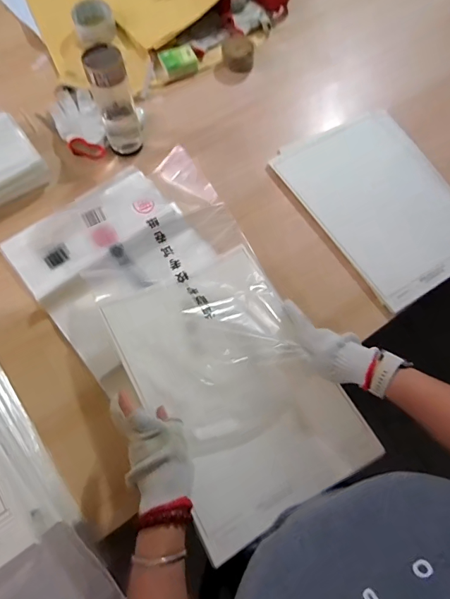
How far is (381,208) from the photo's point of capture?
872 mm

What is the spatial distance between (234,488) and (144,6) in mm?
1011

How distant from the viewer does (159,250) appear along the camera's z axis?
0.686m

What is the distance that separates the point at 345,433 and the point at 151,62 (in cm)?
84.6

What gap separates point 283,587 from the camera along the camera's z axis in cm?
27.2

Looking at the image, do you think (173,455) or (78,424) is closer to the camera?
(173,455)

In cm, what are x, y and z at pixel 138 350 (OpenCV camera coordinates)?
(-12.4, 7.3, 58.1)

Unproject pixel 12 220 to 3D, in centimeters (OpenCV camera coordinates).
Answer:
(-38.8, -14.4, 73.9)

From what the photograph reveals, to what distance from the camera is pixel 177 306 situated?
0.642 meters

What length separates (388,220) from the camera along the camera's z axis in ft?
2.844

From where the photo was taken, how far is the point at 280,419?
21.95 inches

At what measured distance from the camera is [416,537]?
267 mm

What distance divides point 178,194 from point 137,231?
0.336 ft

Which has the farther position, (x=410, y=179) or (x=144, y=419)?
(x=410, y=179)

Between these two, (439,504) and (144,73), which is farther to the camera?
(144,73)

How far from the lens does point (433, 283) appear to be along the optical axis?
65.8 centimetres

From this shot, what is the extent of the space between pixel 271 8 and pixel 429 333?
111.6 centimetres

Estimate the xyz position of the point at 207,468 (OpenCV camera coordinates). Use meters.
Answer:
(-0.023, 0.221, 0.527)

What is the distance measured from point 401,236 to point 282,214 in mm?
293

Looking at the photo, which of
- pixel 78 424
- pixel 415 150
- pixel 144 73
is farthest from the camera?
pixel 144 73

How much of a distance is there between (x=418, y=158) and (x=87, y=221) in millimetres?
639

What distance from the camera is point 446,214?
2.515 feet

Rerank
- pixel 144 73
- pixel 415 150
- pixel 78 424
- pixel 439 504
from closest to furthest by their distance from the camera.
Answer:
pixel 439 504 → pixel 78 424 → pixel 415 150 → pixel 144 73
